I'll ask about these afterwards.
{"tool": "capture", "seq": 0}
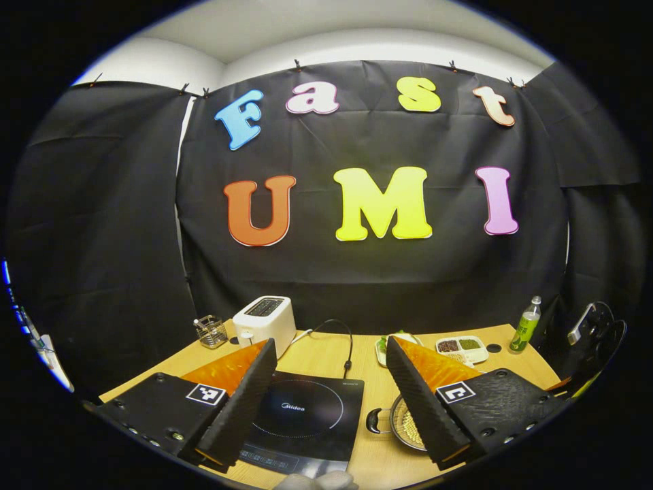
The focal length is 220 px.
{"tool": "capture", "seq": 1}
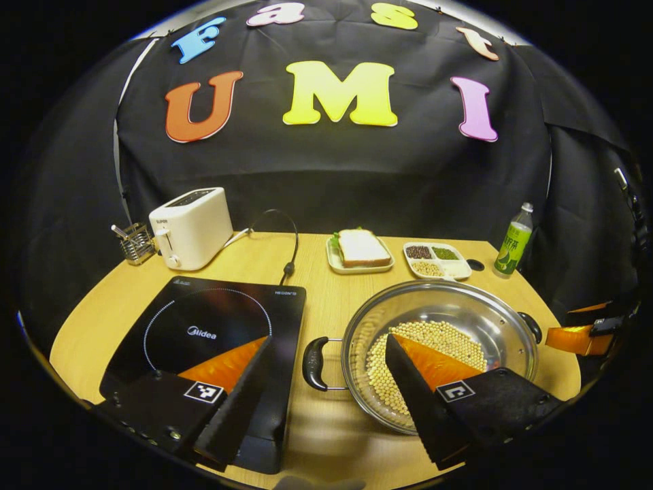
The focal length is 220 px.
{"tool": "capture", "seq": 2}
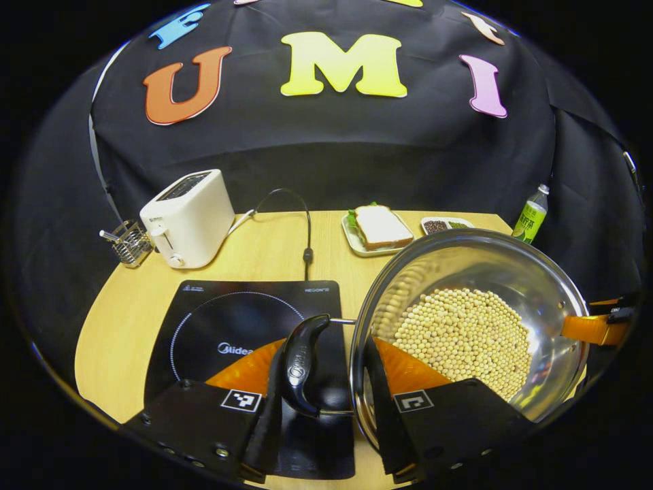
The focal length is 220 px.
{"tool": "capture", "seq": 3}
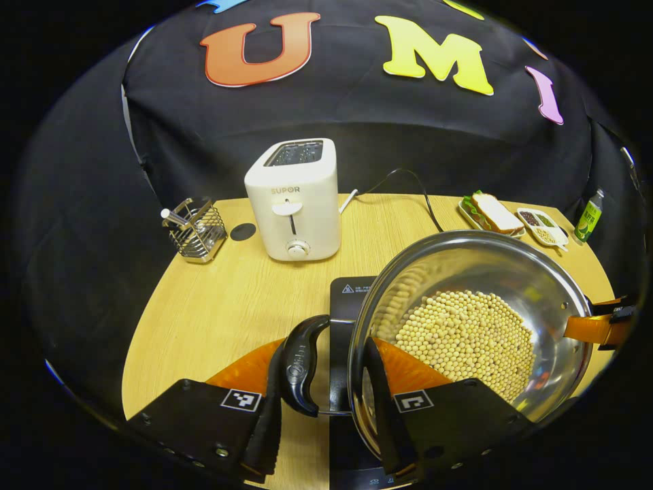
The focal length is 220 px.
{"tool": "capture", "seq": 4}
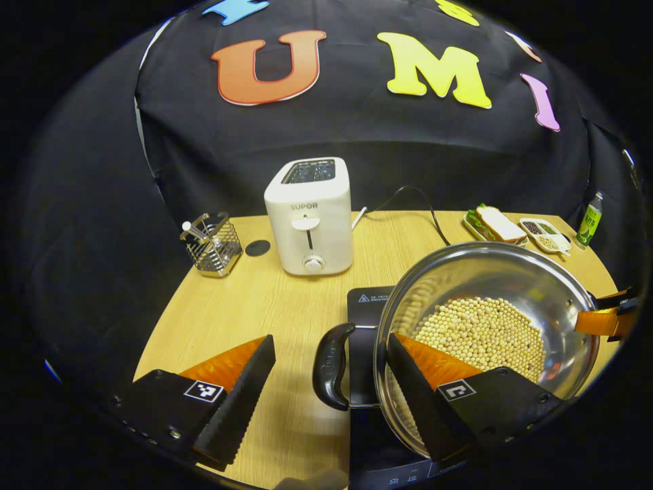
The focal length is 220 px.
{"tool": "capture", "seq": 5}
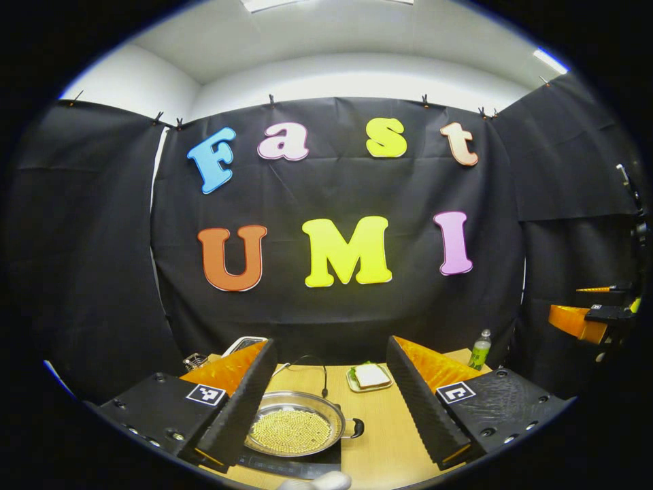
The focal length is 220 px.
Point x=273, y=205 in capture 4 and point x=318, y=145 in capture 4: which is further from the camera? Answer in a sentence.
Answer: Of the two, point x=273, y=205 in capture 4 and point x=318, y=145 in capture 4, the farther is point x=318, y=145 in capture 4.
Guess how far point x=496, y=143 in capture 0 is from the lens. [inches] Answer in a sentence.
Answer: From where the picture was taken, point x=496, y=143 in capture 0 is about 22.4 inches away.
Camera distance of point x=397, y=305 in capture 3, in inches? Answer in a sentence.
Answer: The distance from the camera to point x=397, y=305 in capture 3 is 6.8 inches.
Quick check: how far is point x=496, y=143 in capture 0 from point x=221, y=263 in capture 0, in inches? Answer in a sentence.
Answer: Measured point to point, point x=496, y=143 in capture 0 and point x=221, y=263 in capture 0 are 48.4 inches apart.
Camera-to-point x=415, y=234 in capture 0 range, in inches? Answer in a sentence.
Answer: The estimated depth of point x=415, y=234 in capture 0 from the camera is 26.5 inches.
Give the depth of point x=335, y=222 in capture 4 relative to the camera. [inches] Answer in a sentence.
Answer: Measured from the camera, point x=335, y=222 in capture 4 is 10.6 inches away.
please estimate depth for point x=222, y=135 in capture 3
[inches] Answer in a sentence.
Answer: Point x=222, y=135 in capture 3 has a depth from the camera of 16.3 inches.
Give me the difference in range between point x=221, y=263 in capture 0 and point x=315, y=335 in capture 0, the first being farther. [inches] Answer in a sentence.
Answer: The difference in camera distance, point x=221, y=263 in capture 0 minus point x=315, y=335 in capture 0, is 5.7 inches.
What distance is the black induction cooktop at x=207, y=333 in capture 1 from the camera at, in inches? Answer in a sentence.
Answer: The picture puts the black induction cooktop at x=207, y=333 in capture 1 at a depth of 8.9 inches.
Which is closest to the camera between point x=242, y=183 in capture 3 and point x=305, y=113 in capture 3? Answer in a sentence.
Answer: Point x=242, y=183 in capture 3 and point x=305, y=113 in capture 3 differ in depth, and the closer of them is point x=305, y=113 in capture 3.
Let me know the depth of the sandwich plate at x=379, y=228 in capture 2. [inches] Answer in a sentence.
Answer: The sandwich plate at x=379, y=228 in capture 2 appears at a camera distance of 16.1 inches.
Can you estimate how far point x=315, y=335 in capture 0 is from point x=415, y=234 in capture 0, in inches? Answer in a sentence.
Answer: Between point x=415, y=234 in capture 0 and point x=315, y=335 in capture 0, the distance is 19.5 inches.
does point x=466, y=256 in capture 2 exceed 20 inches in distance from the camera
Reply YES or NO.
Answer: NO.
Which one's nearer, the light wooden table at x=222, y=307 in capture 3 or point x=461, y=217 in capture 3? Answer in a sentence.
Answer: Of point x=461, y=217 in capture 3 and the light wooden table at x=222, y=307 in capture 3, the one nearer the lens is the light wooden table at x=222, y=307 in capture 3.
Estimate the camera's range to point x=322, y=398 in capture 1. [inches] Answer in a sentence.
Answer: Point x=322, y=398 in capture 1 has a depth from the camera of 7.5 inches.
